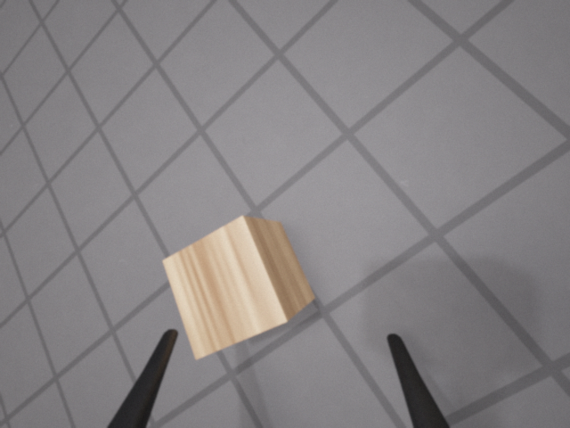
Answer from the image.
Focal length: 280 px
the spot at pixel 508,67 depth from viewpoint ... 4.3 inches
the spot at pixel 146,337 depth from viewpoint ... 6.2 inches
the block at 237,283 depth from viewpoint ... 3.8 inches
the spot at pixel 407,135 depth from viewpoint ... 4.7 inches
the spot at pixel 372,265 depth from viewpoint ... 4.7 inches
the spot at pixel 444,293 depth from viewpoint ... 4.3 inches
